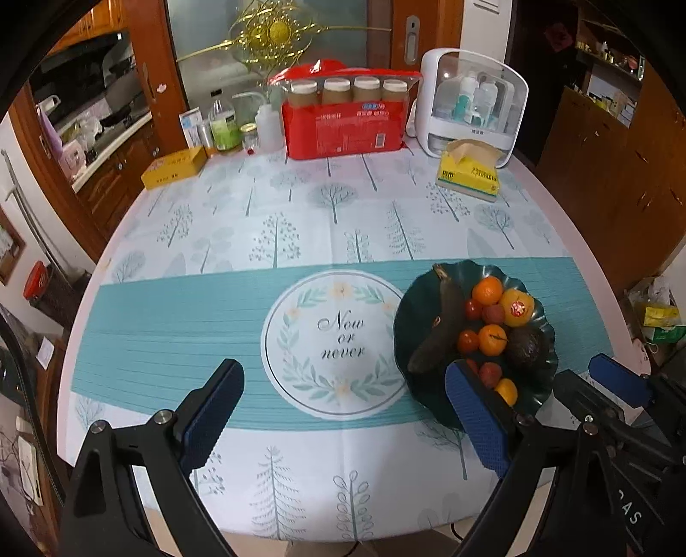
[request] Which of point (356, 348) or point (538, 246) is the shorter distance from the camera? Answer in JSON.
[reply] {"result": "point (356, 348)"}
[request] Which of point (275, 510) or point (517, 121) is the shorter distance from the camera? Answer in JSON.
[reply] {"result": "point (275, 510)"}
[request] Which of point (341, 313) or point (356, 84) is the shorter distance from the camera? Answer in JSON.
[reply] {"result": "point (341, 313)"}
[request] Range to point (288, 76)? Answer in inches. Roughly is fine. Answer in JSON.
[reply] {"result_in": 15}
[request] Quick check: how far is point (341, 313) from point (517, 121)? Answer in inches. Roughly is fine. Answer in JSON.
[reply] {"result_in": 24}
